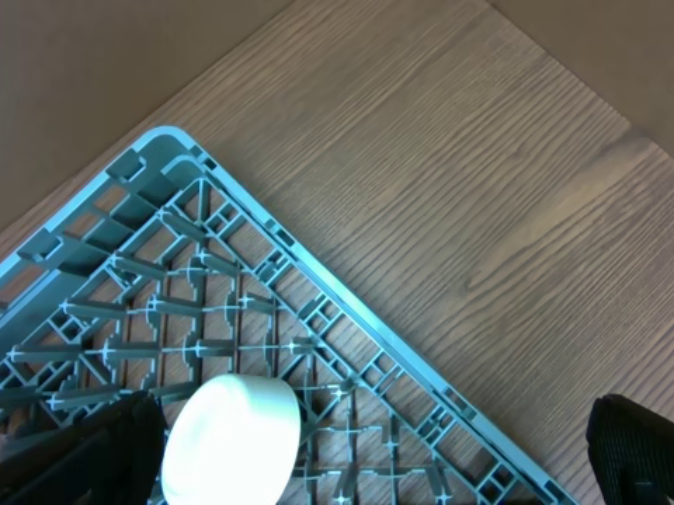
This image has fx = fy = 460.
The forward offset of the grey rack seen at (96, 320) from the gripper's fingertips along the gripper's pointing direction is 299 millimeters.
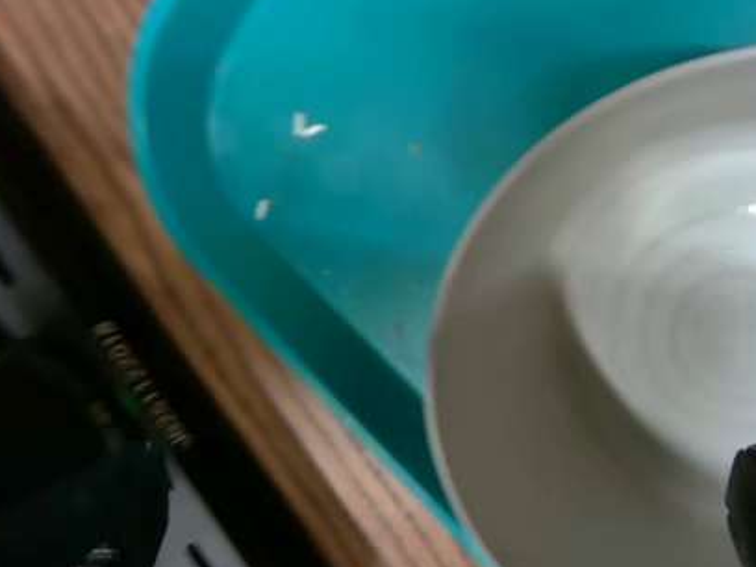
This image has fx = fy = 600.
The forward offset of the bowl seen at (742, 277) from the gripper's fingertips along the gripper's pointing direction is 50 millimeters.
